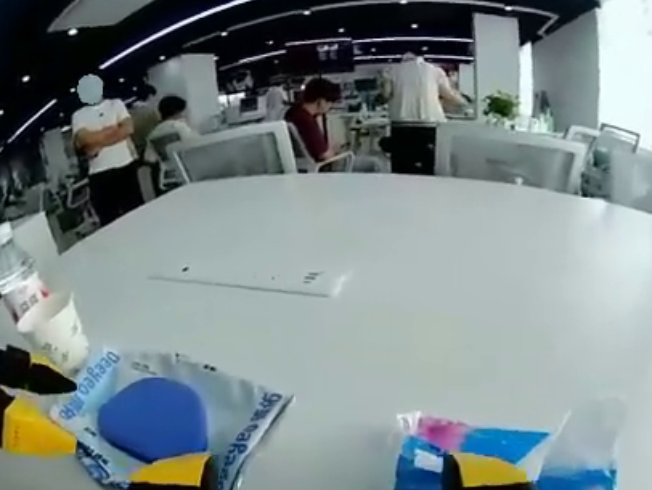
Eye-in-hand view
| the spot at pixel (437,256) distance from lens | 46.3 centimetres |
| the spot at pixel (106,304) minus the spot at pixel (469,439) depth | 24.7 centimetres |
| camera distance the spot at pixel (511,171) minus the spot at pixel (331,269) | 38.1 centimetres |
| the spot at pixel (464,463) depth from viewpoint | 7.4 centimetres |
| distance from camera to the spot at pixel (100,357) | 28.3 centimetres |
| the spot at pixel (106,304)–the spot at pixel (100,357) distance | 16.5 centimetres |
